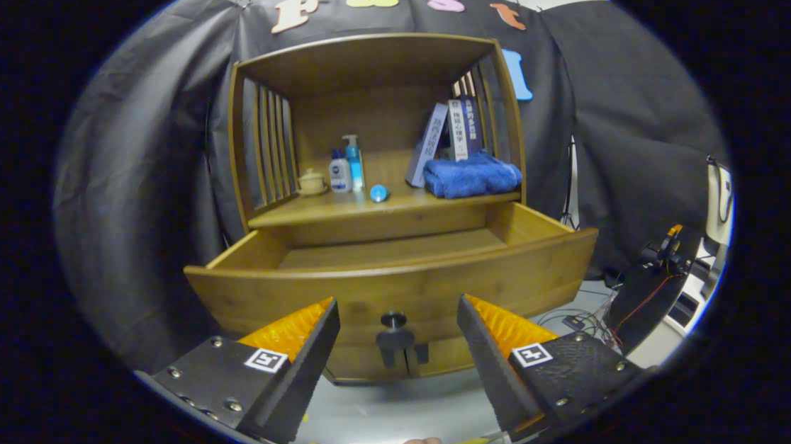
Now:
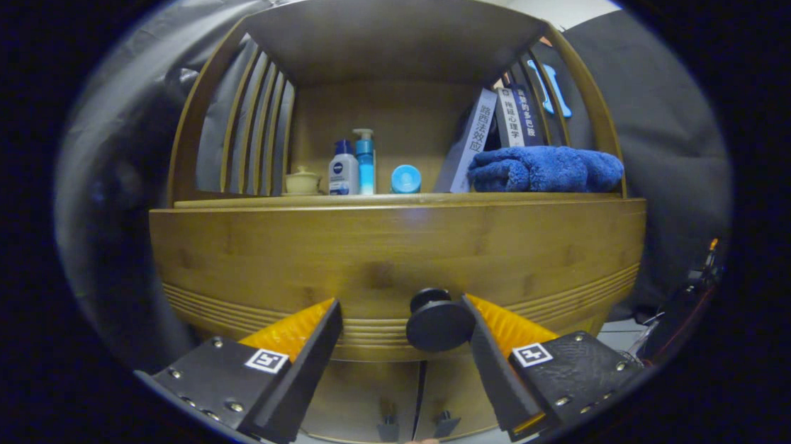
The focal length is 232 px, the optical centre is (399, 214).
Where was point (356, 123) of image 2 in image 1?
[343, 127]
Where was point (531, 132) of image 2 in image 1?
[473, 136]
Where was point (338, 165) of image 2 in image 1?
[335, 168]
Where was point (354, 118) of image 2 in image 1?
[340, 122]
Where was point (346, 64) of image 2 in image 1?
[329, 83]
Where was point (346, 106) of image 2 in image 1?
[334, 114]
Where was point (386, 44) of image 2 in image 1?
[359, 69]
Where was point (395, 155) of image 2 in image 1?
[376, 151]
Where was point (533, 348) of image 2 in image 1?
on the gripper
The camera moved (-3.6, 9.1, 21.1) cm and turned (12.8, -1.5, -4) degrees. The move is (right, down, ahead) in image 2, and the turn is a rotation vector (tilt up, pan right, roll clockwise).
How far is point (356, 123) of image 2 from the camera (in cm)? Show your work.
Same point in image 1: (343, 127)
Lens distortion: too large to triangulate
Estimated depth ≈ 52.7 cm
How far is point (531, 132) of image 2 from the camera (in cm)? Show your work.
Same point in image 1: (473, 136)
Lens distortion: too large to triangulate
Estimated depth ≈ 36.5 cm
